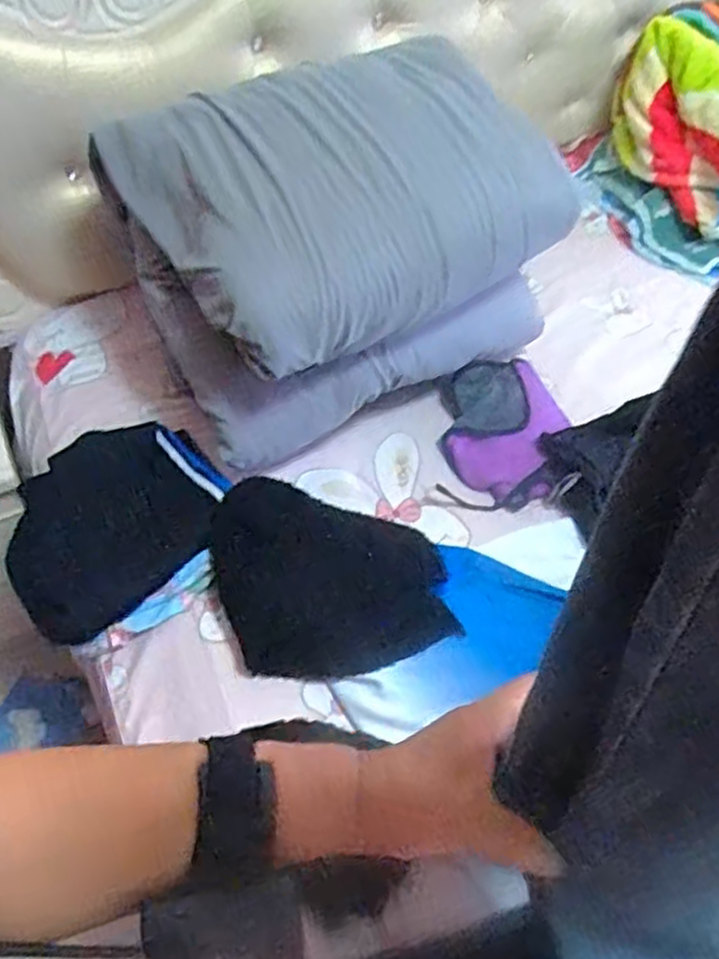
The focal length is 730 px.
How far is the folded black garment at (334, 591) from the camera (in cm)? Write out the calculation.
Endpoints: (213, 578), (446, 578)
Real size ≈ 28.2 cm
Size in the image = 446 - 213 = 233 px
Distance from the camera = focal length * real size / size in the image = 730 * 28.2 / 233 = 88.4 cm
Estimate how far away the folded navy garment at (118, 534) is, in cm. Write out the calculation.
Endpoints: (21, 605), (200, 450)
Real size ≈ 30.1 cm
Size in the image = sqrt((200 - 21)^2 + (605 - 450)^2) = 237 px
Distance from the camera = focal length * real size / size in the image = 730 * 30.1 / 237 = 92.7 cm
